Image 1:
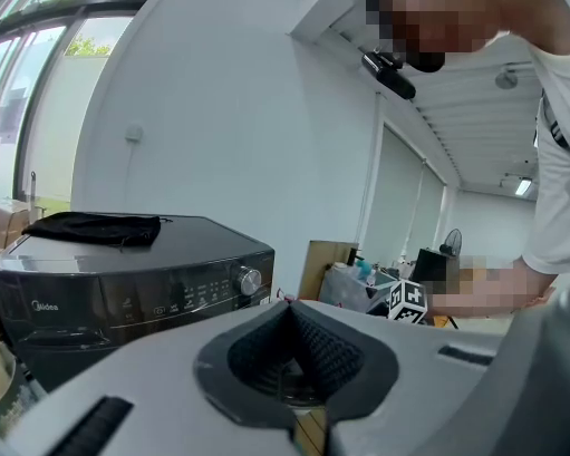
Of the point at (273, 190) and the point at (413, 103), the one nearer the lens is the point at (273, 190).
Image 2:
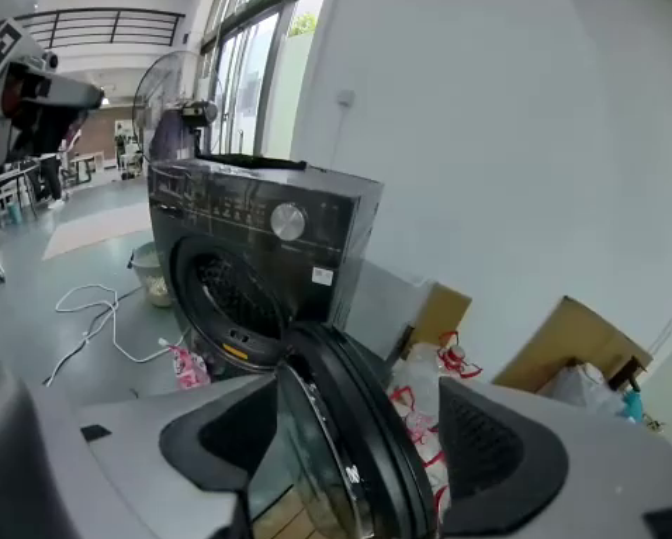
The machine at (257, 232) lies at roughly 0.40 m from the camera.
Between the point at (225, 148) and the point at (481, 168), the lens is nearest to the point at (481, 168).
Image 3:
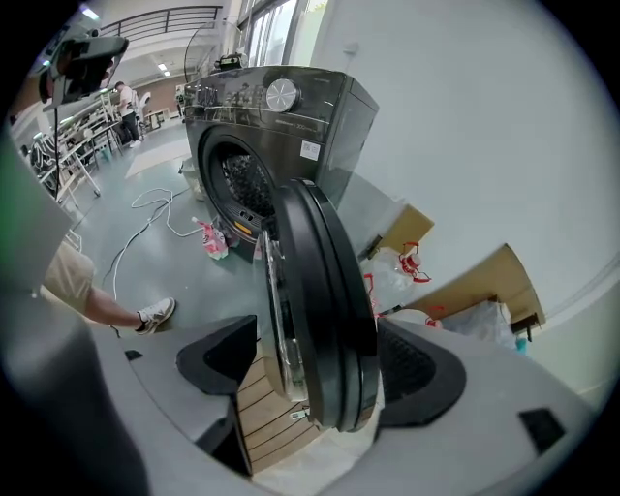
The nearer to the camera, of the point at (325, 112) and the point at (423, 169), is the point at (325, 112).
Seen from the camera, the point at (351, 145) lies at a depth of 0.39 m.
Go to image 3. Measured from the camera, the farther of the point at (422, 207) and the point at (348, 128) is the point at (422, 207).
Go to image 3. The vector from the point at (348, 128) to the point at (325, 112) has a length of 0.11 m.
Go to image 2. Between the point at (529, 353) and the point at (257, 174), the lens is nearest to the point at (257, 174).
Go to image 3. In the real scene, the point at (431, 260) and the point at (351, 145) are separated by 0.85 m, point to point.
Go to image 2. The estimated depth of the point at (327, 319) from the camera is 0.46 m.
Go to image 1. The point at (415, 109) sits 1.66 m from the camera.
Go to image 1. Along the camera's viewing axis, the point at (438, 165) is 2.64 m out.
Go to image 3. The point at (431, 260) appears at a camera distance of 0.78 m.
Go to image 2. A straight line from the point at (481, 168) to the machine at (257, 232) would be 0.88 m long.
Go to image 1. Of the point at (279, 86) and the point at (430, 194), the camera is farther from the point at (430, 194).
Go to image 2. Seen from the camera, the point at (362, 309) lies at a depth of 1.06 m.
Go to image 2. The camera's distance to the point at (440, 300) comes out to 0.96 m.
